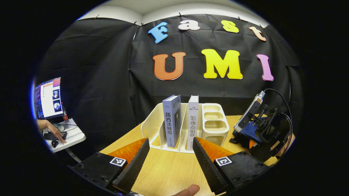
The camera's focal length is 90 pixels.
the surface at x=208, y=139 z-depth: 25.8 cm
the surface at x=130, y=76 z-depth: 78.5 cm
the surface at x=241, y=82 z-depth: 57.2 cm
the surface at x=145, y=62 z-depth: 74.3 cm
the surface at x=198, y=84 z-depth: 68.6 cm
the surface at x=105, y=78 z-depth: 57.9 cm
